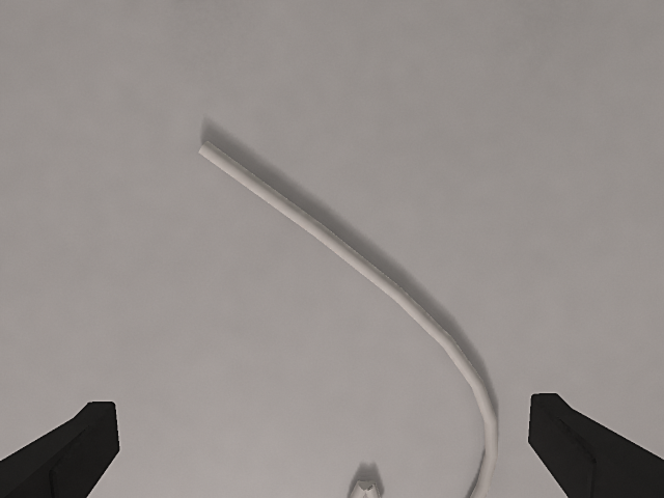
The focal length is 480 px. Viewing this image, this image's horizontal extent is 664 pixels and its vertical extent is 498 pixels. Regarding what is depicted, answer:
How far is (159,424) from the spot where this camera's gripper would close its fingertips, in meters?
0.11

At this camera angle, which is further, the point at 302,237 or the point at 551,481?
the point at 551,481

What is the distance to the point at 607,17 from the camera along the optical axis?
16.5cm

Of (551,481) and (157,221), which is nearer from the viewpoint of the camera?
(157,221)

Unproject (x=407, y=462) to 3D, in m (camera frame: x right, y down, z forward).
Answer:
(0.031, 0.087, 0.197)

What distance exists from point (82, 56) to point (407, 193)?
12.0 cm

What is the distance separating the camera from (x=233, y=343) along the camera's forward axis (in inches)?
7.26

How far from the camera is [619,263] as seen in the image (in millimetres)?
183

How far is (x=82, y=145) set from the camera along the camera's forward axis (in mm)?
168

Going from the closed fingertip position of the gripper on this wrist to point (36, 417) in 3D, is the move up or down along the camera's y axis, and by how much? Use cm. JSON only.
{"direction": "down", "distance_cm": 2.5}

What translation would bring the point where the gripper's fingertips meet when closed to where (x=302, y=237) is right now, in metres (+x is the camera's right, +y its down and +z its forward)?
(-0.009, -0.045, 0.065)

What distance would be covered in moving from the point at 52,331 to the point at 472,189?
16.4cm

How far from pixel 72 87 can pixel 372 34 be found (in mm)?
104

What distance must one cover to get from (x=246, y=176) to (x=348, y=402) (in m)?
0.10

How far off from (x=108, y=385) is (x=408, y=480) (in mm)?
125

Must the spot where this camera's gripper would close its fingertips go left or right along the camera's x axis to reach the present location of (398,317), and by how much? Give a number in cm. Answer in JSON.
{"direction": "right", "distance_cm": 2.7}

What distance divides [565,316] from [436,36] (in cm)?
11.5

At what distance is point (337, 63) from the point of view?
6.52 inches

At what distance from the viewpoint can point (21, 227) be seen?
173 mm

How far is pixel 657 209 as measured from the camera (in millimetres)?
179

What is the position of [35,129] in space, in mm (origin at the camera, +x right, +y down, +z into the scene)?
(-102, -41, 167)

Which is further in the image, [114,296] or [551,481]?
[551,481]

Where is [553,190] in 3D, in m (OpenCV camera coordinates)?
(0.081, -0.021, 0.177)

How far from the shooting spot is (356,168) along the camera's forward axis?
17.3cm

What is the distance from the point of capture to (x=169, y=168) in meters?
0.17
